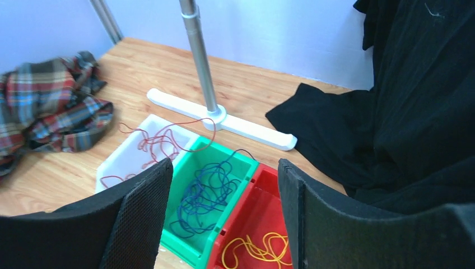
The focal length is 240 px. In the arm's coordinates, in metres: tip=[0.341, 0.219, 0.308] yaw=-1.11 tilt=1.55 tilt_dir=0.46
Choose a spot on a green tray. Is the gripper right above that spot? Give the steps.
Green tray: at (192, 249)
Where the gripper would land: (247, 262)
Error right in the image ≈ -0.079 m
Error up in the image ≈ 0.011 m
Image right, in the arm's axes = (cos(yaw), sin(yaw)) = (cos(-1.11), sin(-1.11)) = (0.445, -0.896)
Image up, in the arm's axes = (-sin(yaw), cos(yaw)) = (0.896, 0.445)
Move = error right × image right + error up × image up = -0.079 × (0.445, -0.896) + 0.011 × (0.896, 0.445) = (-0.025, 0.076) m
New position = tip + move = (0.341, 0.219) + (-0.025, 0.076) = (0.316, 0.295) m
Length of the move = √((-0.025)² + 0.076²) = 0.080 m
Lined up (within 0.02 m)? 0.080 ≥ 0.02, so no
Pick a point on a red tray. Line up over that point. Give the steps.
Red tray: at (256, 217)
Where the gripper would land: (247, 262)
Error right in the image ≈ 0.018 m
Error up in the image ≈ 0.069 m
Image right, in the arm's axes = (cos(yaw), sin(yaw)) = (cos(-1.11), sin(-1.11)) = (0.445, -0.896)
Image up, in the arm's axes = (-sin(yaw), cos(yaw)) = (0.896, 0.445)
Move = error right × image right + error up × image up = 0.018 × (0.445, -0.896) + 0.069 × (0.896, 0.445) = (0.070, 0.015) m
New position = tip + move = (0.341, 0.219) + (0.070, 0.015) = (0.411, 0.234) m
Length of the move = √(0.070² + 0.015²) = 0.072 m
Lined up already (within 0.02 m)? 0.072 ≥ 0.02, so no
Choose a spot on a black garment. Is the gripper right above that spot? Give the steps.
Black garment: at (386, 137)
Where the gripper would land: (247, 262)
Error right in the image ≈ 0.165 m
Error up in the image ≈ 0.083 m
Image right, in the arm's axes = (cos(yaw), sin(yaw)) = (cos(-1.11), sin(-1.11)) = (0.445, -0.896)
Image up, in the arm's axes = (-sin(yaw), cos(yaw)) = (0.896, 0.445)
Move = error right × image right + error up × image up = 0.165 × (0.445, -0.896) + 0.083 × (0.896, 0.445) = (0.148, -0.111) m
New position = tip + move = (0.341, 0.219) + (0.148, -0.111) = (0.489, 0.108) m
Length of the move = √(0.148² + (-0.111)²) = 0.185 m
Lined up (within 0.02 m)? 0.185 ≥ 0.02, so no
